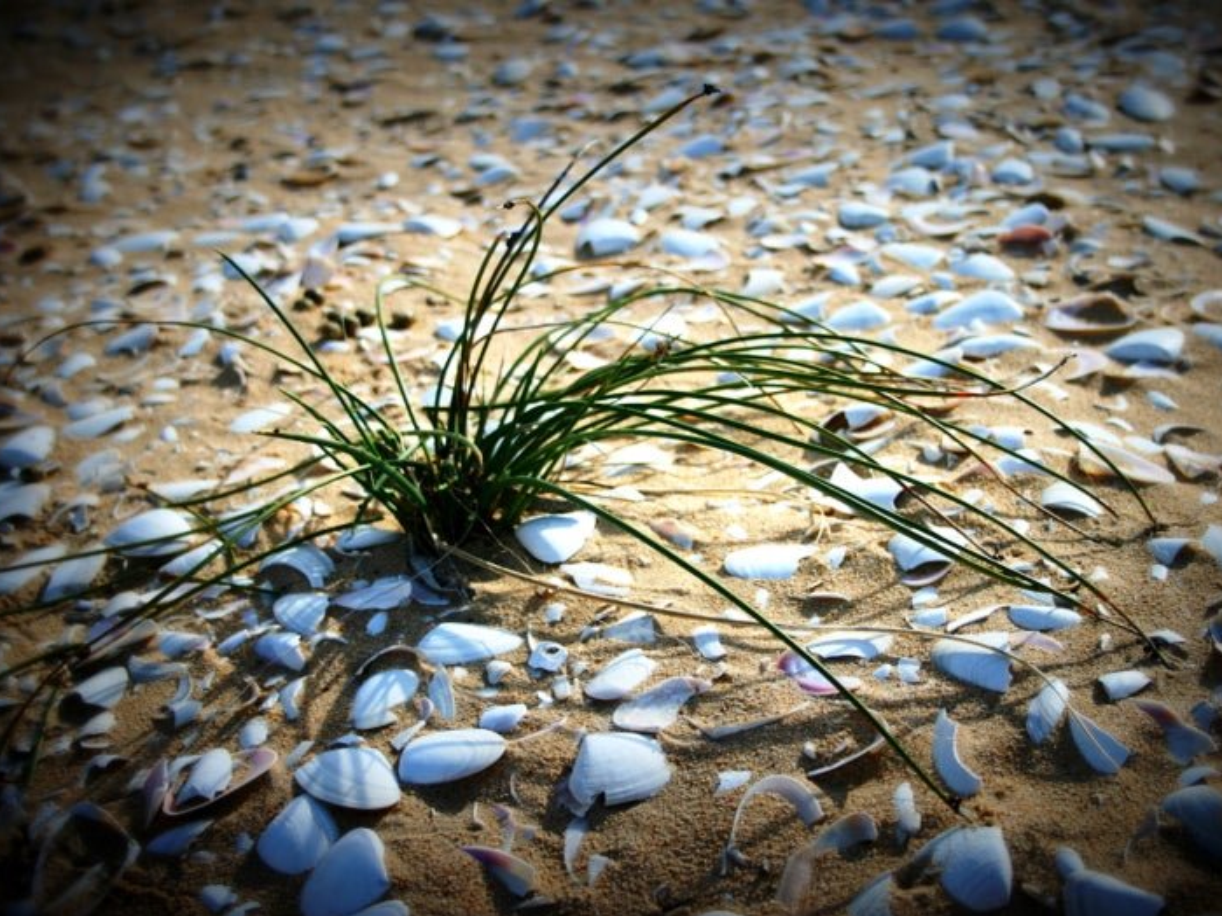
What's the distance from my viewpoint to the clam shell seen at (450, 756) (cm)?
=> Somewhere near 34.3 cm.
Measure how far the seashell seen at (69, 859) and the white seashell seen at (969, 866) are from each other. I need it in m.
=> 0.258 m
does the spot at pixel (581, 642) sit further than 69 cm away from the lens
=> No
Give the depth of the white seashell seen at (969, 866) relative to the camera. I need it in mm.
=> I'd estimate 303 mm.
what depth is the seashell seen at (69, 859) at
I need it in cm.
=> 32.8 cm.
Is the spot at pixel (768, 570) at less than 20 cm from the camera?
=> No
